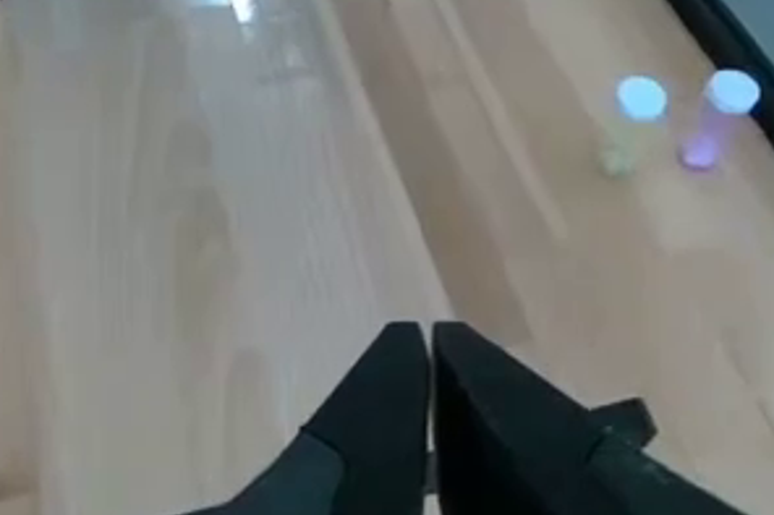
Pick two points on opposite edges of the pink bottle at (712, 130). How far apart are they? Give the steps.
True size ~ 6.3 cm
Opposite edges: (693, 169), (741, 73)
Size in the image = sqrt((741 - 693)**2 + (169 - 73)**2) = 107 px
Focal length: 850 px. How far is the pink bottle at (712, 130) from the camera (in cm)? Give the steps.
Distance = focal length * true size / size in the image = 850 * 6.3 / 107 = 50.0 cm
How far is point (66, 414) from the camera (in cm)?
37.5
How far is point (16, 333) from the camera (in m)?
0.445
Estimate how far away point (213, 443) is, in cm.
36.8
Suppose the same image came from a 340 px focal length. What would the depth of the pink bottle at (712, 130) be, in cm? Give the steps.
Distance = focal length * true size / size in the image = 340 * 6.3 / 107 = 20.0 cm
